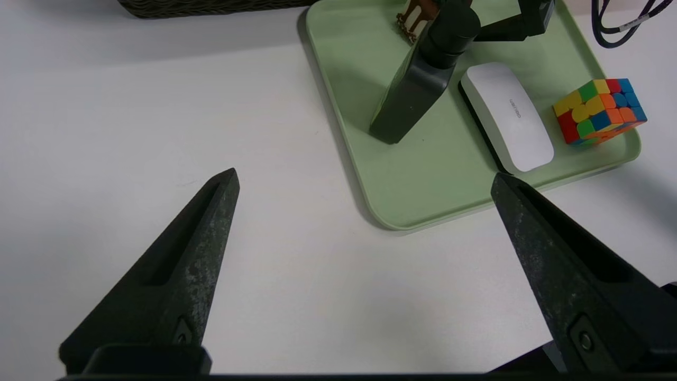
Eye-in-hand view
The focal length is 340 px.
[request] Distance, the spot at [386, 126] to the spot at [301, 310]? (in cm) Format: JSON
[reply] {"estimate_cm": 18.2}
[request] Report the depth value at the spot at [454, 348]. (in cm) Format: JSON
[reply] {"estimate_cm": 30.3}
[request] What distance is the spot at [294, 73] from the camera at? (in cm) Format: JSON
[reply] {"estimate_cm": 35.3}
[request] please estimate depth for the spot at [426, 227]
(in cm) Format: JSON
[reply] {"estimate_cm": 33.4}
